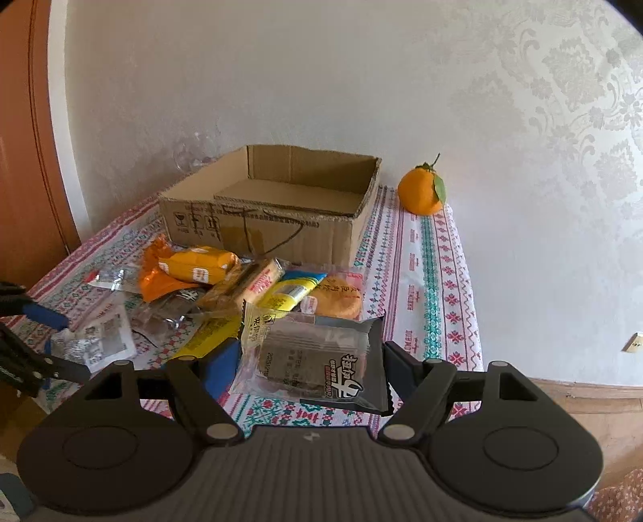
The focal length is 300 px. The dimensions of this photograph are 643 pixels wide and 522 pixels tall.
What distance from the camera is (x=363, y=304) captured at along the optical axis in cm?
30.0

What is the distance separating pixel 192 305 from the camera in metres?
0.269

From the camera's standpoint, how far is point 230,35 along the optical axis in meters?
0.440

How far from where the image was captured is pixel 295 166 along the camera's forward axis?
1.689 ft

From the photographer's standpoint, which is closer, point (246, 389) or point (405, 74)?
point (246, 389)

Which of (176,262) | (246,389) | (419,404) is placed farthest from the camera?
(176,262)

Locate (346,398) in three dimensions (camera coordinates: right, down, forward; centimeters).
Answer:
(1.5, 5.1, 11.5)

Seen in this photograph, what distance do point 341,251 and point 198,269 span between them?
145 mm

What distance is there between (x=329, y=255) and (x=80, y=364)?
0.876 feet

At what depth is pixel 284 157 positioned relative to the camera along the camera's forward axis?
511 mm

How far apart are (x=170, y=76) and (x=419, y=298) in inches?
26.84

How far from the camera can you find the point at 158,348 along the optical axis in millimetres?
242

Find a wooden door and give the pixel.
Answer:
(24,161)

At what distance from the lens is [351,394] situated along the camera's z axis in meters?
0.117

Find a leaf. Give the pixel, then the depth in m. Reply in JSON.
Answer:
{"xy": [439, 188], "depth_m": 0.439}

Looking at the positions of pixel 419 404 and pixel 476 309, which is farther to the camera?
pixel 476 309

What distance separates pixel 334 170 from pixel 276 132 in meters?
0.159

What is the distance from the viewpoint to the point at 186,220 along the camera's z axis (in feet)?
1.119

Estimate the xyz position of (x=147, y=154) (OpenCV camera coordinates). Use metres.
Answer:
(-0.426, -0.318, 0.654)

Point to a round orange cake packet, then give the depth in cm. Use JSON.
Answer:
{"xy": [338, 301], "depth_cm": 27.3}
